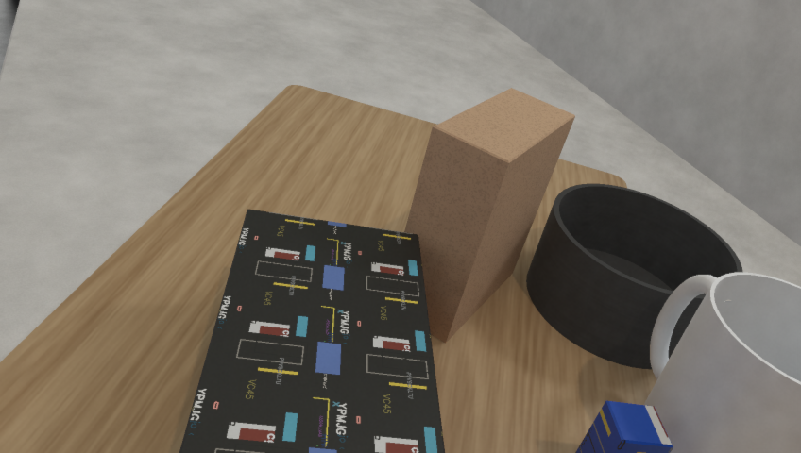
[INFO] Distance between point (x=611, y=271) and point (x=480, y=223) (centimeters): 9.2
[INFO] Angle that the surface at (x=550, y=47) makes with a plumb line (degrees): 0
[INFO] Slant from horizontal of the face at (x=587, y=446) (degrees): 90
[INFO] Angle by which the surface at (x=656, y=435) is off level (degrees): 0
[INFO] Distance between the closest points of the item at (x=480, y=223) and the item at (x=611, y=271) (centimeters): 0.9
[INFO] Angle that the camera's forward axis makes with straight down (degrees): 57
